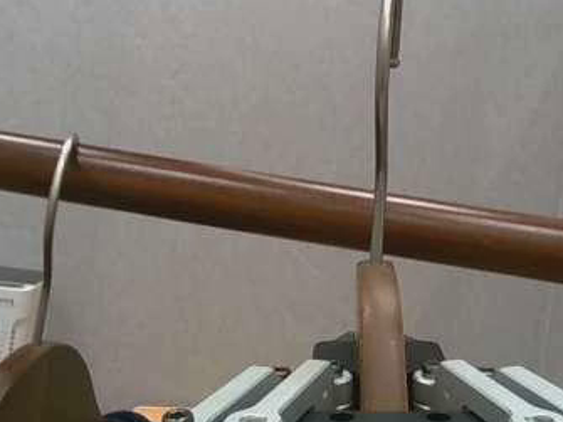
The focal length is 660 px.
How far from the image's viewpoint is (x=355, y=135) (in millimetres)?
1888

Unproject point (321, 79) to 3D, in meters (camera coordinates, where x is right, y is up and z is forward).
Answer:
(0.118, 0.374, 1.867)

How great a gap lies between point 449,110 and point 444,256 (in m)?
1.746

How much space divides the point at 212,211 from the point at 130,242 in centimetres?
163.4

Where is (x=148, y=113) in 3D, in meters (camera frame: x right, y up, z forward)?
(-0.354, 0.265, 1.818)

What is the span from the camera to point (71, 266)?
70.28 inches

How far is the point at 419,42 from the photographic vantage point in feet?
6.121

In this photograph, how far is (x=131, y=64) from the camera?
1804 millimetres

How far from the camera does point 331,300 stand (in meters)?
1.943

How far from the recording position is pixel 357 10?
185.4 centimetres

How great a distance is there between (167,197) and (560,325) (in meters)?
1.853

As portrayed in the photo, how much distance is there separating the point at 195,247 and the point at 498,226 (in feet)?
5.441

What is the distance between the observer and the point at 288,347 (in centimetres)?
192.9

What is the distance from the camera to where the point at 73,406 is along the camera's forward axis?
0.996 feet

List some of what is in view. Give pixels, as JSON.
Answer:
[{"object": "wooden hanger", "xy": [382, 333]}]
